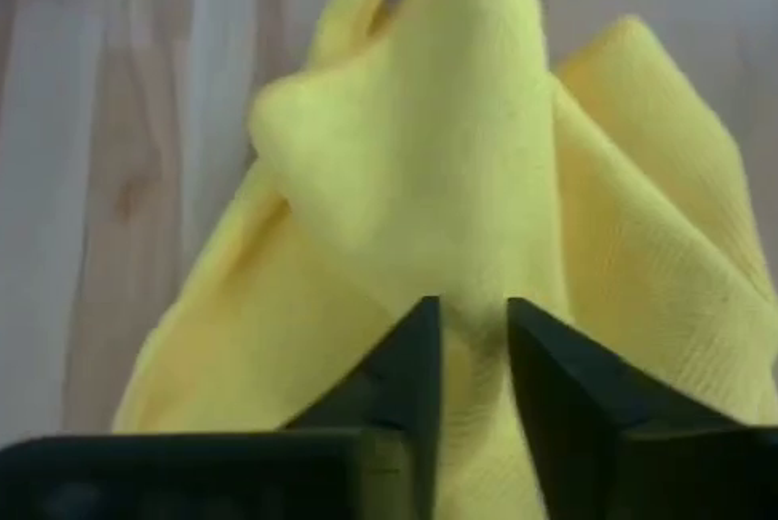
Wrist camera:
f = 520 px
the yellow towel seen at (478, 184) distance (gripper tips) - 0.043 metres.
